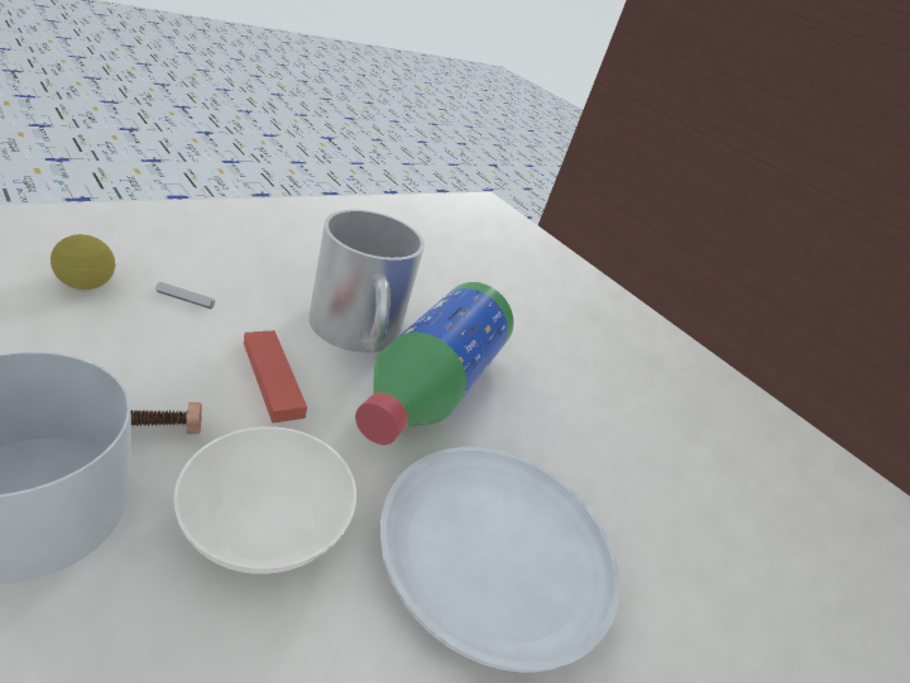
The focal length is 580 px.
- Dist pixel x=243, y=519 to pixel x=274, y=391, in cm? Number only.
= 9.5
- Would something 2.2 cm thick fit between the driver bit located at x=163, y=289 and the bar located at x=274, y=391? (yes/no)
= Yes
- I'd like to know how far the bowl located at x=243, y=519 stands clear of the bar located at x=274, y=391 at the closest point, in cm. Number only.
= 3.2
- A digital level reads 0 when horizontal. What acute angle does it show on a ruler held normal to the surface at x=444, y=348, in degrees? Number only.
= 74
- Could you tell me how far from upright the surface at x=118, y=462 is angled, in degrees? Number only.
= 2
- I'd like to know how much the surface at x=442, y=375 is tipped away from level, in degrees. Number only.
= 47
